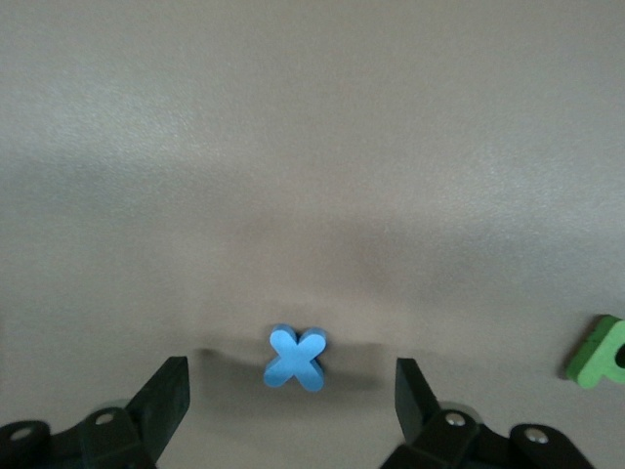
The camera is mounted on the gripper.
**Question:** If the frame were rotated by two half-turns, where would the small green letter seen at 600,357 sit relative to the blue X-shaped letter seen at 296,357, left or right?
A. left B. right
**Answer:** B.

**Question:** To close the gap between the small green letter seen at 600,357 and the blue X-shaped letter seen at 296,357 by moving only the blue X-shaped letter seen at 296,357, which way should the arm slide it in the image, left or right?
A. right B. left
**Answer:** A.

